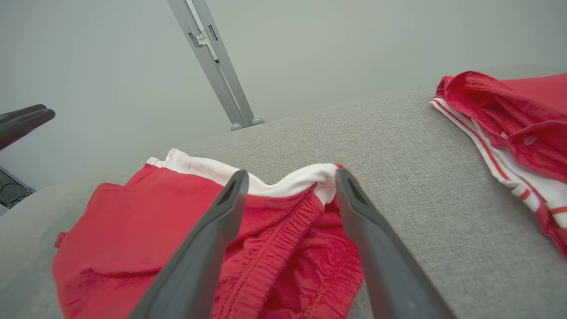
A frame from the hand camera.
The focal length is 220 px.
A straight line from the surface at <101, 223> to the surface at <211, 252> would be 206 millimeters long.
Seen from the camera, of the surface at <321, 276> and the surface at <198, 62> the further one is the surface at <198, 62>.
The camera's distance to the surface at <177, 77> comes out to 597 millimeters.
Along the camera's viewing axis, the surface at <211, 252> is 69 millimeters out.
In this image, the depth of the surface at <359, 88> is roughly 609 millimeters.
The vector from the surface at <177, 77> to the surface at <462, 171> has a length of 651 millimeters.
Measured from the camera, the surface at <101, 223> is 205 millimeters away.
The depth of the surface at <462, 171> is 178 millimeters.
